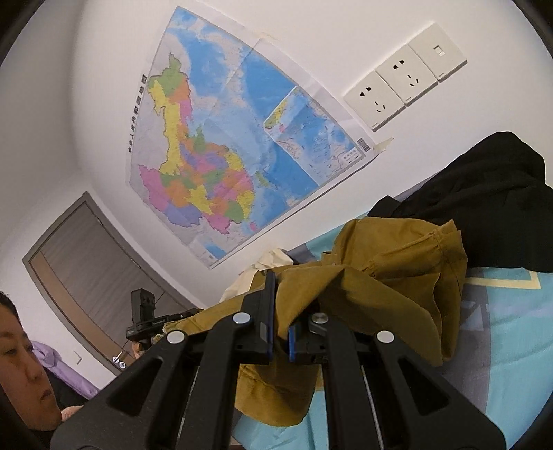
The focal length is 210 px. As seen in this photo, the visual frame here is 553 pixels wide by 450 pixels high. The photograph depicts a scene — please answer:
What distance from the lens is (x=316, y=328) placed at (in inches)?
2.94

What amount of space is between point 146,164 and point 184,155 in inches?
10.48

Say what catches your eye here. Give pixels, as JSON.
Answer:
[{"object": "black garment", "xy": [484, 208]}]

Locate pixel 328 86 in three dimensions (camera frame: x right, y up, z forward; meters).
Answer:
(0.095, 0.261, 0.319)

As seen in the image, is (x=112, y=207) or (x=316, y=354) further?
(x=112, y=207)

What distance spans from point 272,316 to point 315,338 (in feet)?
0.070

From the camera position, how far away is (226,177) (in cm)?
58.2

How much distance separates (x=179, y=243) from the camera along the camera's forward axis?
1011mm

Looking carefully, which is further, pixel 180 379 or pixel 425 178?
pixel 425 178

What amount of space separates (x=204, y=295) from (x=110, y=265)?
827 mm

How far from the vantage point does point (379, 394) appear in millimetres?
48

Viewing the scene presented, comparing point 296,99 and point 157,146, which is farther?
point 157,146

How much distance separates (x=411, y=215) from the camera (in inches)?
12.47

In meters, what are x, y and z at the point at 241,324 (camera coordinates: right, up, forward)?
(-0.014, -0.037, 0.075)

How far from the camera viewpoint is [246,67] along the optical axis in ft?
1.138

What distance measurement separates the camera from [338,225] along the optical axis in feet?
1.742

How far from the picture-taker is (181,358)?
0.187 ft

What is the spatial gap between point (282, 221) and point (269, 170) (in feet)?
0.538
